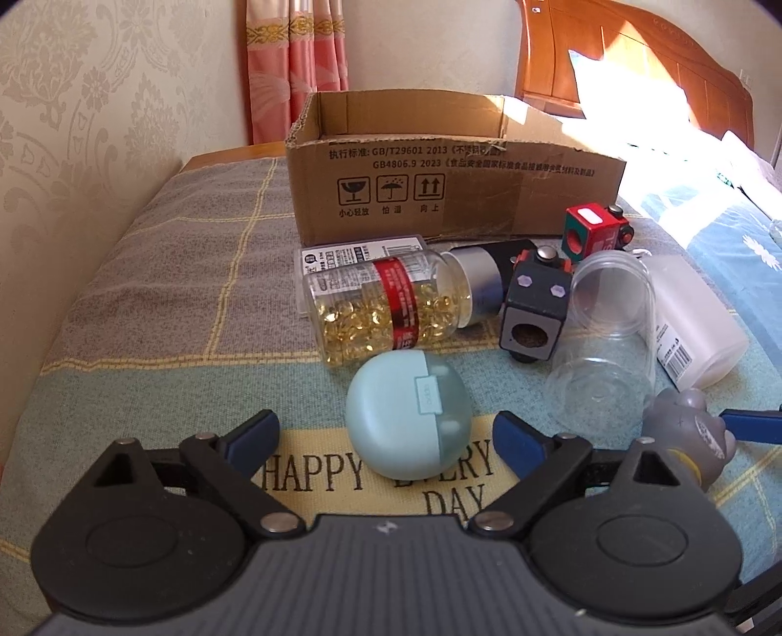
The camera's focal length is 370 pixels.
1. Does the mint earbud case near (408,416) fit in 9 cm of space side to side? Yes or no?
Yes
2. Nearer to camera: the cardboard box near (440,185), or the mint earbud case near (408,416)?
The mint earbud case
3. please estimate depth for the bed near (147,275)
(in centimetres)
Around 22.1 cm
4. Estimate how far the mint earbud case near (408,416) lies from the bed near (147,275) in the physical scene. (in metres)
Around 0.213 m
